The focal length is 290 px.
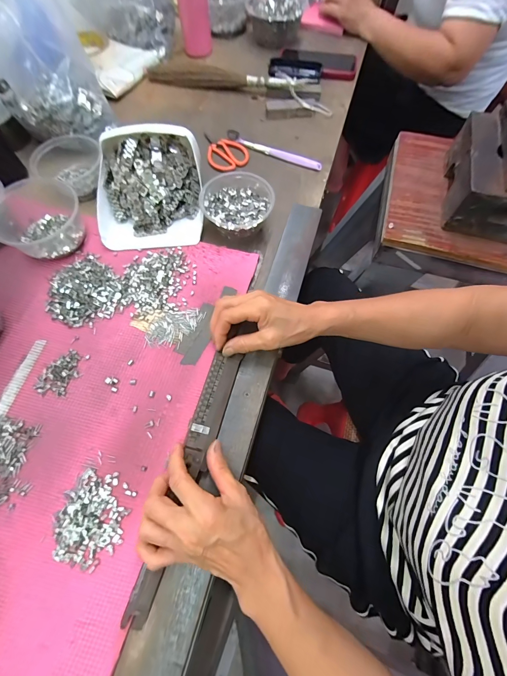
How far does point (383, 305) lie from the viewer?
0.358 m

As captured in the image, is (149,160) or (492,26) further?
(492,26)

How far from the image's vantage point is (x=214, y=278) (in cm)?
41.0

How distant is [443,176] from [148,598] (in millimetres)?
754

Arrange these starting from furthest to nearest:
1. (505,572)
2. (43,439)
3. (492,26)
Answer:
(492,26) > (43,439) > (505,572)

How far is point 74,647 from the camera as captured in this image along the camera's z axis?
0.839ft

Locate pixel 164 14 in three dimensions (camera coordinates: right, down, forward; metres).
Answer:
(-0.190, -0.690, 0.627)

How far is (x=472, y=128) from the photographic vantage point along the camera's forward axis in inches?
19.59

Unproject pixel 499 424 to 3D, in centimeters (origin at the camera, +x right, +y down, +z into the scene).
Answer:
(19.8, 7.0, 23.8)

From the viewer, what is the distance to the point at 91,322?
0.382 meters

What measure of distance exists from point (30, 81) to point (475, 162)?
0.700 metres

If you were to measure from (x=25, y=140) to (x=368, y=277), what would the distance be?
684mm

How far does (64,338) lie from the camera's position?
1.227 feet

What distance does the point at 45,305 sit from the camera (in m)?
0.390

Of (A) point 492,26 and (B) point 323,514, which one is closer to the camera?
(B) point 323,514

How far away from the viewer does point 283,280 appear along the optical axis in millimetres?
416

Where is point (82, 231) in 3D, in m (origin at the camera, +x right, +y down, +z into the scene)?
(-0.248, -0.155, 0.428)

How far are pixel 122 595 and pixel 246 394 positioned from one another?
0.725ft

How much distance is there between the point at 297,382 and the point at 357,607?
70.1 cm

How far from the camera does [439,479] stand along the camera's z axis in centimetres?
26.2

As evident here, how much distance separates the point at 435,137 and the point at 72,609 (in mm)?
899

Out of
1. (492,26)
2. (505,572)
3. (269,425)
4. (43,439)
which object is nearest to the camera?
(505,572)
